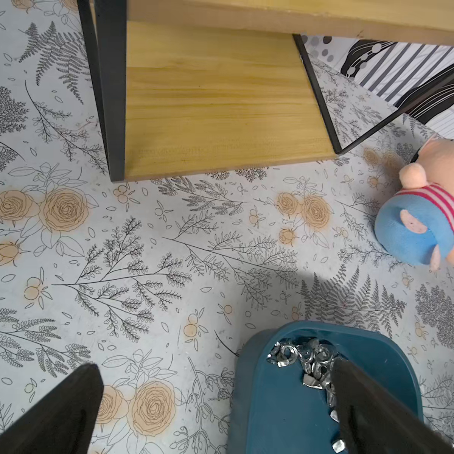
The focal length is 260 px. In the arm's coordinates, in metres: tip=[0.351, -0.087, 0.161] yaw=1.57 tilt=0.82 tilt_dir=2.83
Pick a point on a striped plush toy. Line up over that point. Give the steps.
Striped plush toy: at (453, 196)
Spot straight below the gripper: (159, 335)
Error right in the picture ≈ 0.332 m
Error up in the picture ≈ 0.144 m
Picture right, in the arm's axes = (cos(yaw), sin(yaw)) = (cos(1.57), sin(1.57)) = (0.001, 1.000)
Picture up, in the arm's axes = (-sin(yaw), cos(yaw)) = (-1.000, 0.001)
Move = error right * picture right + error up * picture up = 0.332 * (0.001, 1.000) + 0.144 * (-1.000, 0.001) = (-0.144, 0.332) m
Goal = tip + move = (0.351, -0.087) + (-0.144, 0.332) = (0.207, 0.245) m
Distance to move = sqrt((-0.144)^2 + 0.332^2) = 0.362 m
Lined up to begin with (within 0.02 m)? 0.362 >= 0.02, so no
